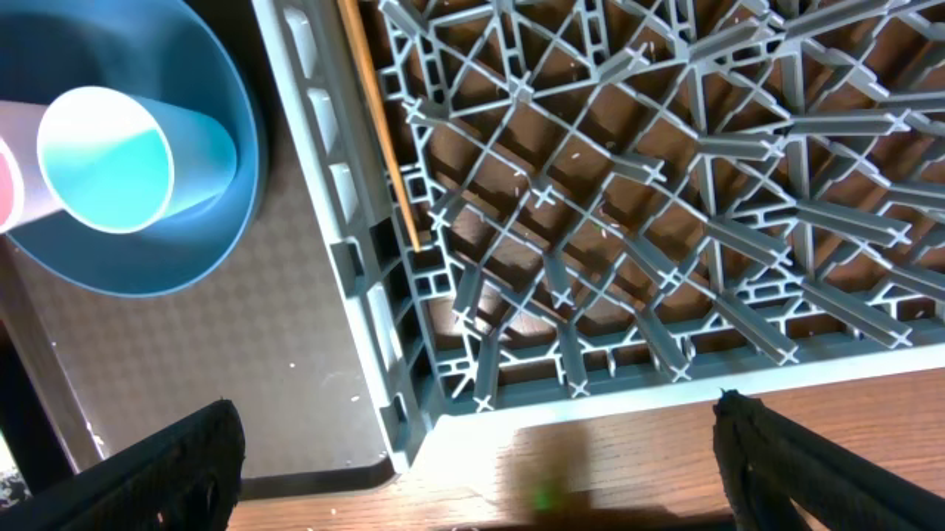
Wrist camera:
### If the blue plate near x=136, y=46 were pushed to the right in the image, would it end up nearer the photo's centre?
Yes

### If the camera were level and pointing due north, would the blue plate near x=136, y=46 be toward the east or west?
West

### Would packing the pink cup near x=27, y=201 away shrink the tally of items left of the gripper in the camera's view?
Yes

